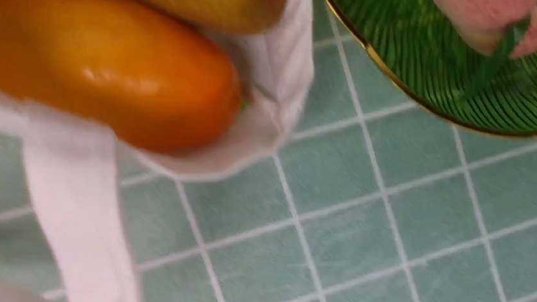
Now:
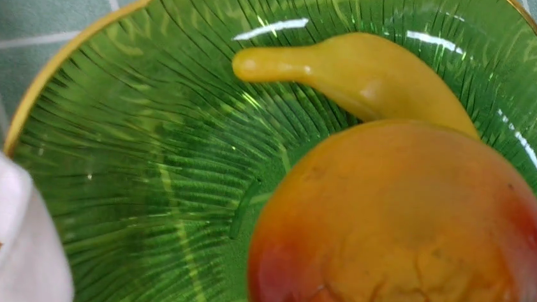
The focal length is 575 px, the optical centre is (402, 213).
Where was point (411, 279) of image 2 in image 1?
out of view
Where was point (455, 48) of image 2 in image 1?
out of view
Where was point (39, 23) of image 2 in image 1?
out of view
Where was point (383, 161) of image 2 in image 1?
out of view
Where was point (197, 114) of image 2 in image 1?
out of view
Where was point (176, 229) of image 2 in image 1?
out of view
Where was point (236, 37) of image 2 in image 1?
out of view
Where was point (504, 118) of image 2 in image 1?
out of view
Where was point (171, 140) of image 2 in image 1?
out of view
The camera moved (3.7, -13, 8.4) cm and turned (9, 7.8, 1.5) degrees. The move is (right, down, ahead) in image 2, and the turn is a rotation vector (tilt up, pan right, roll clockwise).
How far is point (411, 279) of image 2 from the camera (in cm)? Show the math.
Same point in image 1: out of view, so can't triangulate
Estimated depth: about 10.1 cm
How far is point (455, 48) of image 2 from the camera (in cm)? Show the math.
Same point in image 1: out of view, so can't triangulate
Estimated depth: about 25.8 cm
